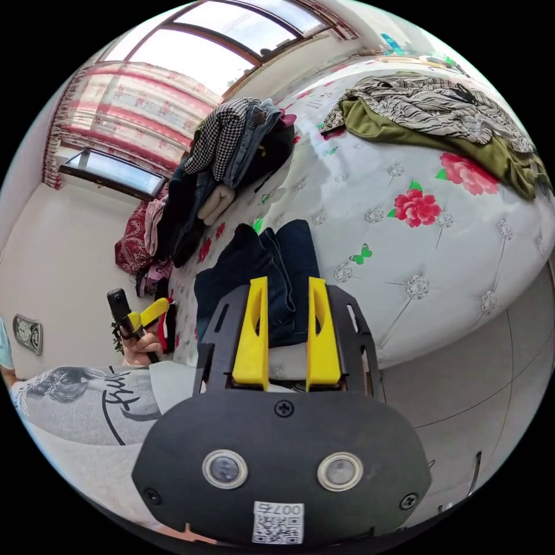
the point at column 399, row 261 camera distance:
17.6 cm
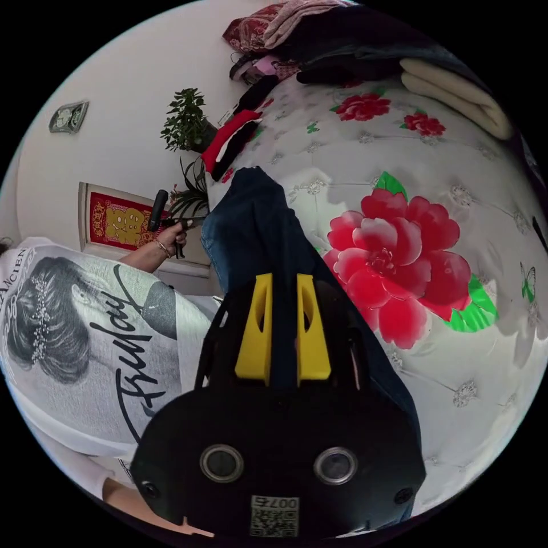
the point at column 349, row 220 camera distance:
17.3 cm
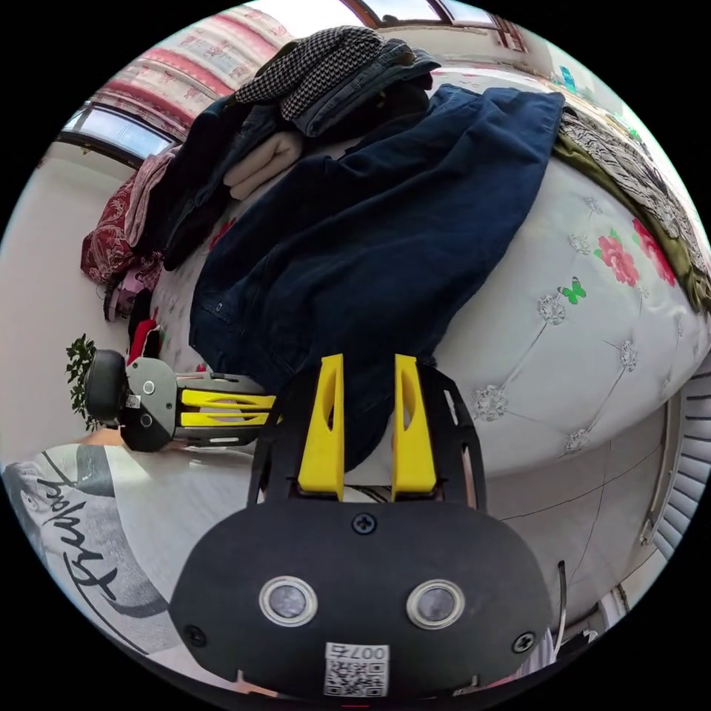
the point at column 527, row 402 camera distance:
13.7 cm
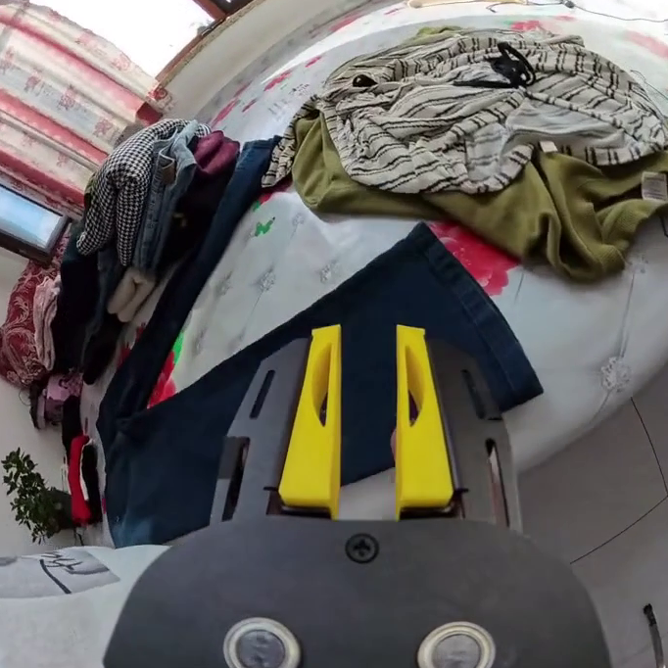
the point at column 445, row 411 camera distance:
7.5 cm
